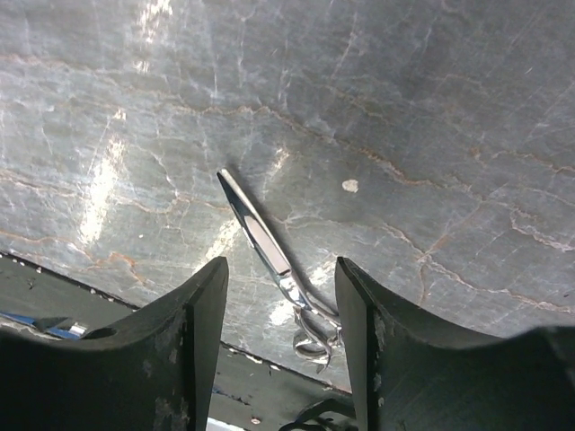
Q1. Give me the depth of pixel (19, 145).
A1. 15.4 cm

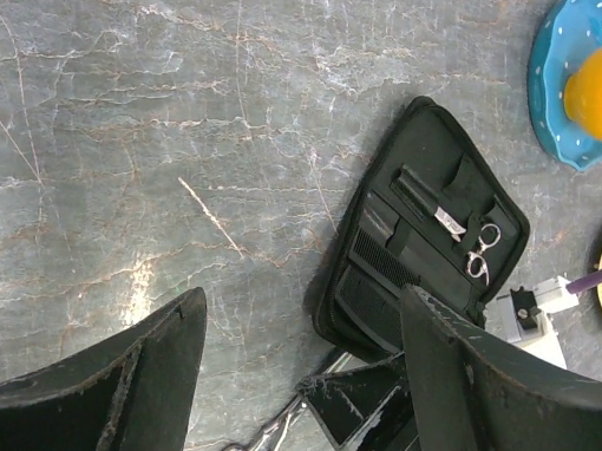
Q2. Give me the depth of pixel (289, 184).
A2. 32.8 cm

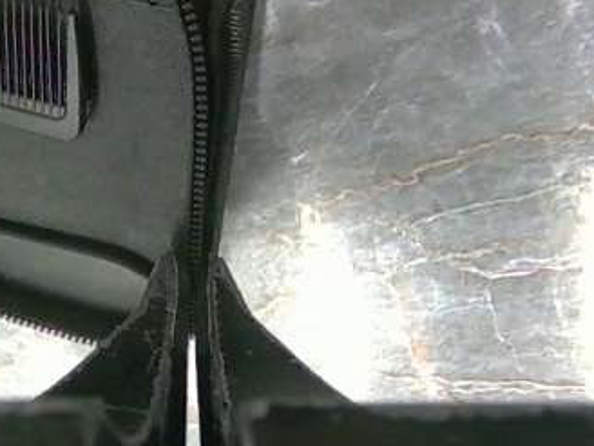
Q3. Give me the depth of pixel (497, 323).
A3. 16.5 cm

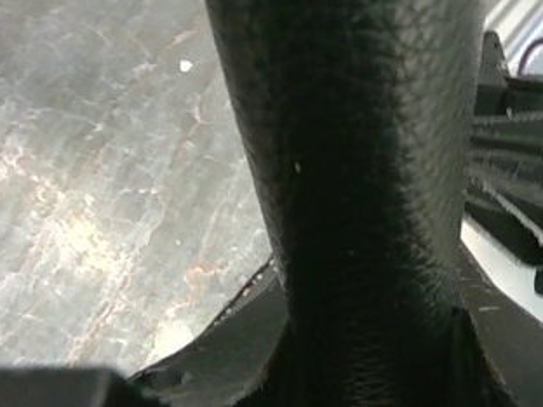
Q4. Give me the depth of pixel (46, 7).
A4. 36.9 cm

